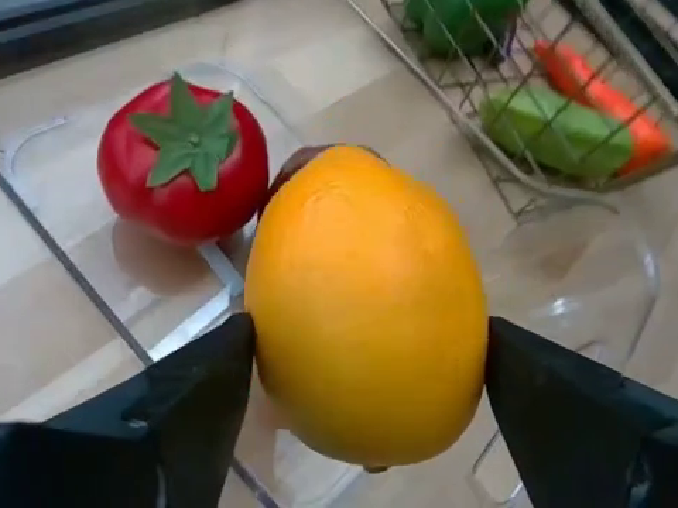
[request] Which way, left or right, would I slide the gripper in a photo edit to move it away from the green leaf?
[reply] Right
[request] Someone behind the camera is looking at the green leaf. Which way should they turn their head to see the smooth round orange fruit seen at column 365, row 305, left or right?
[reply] Right
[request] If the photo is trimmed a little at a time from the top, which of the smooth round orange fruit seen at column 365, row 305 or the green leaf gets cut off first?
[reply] The green leaf
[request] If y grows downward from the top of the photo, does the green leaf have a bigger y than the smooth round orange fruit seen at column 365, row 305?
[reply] No
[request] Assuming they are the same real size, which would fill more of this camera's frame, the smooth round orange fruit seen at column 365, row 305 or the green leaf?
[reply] The smooth round orange fruit
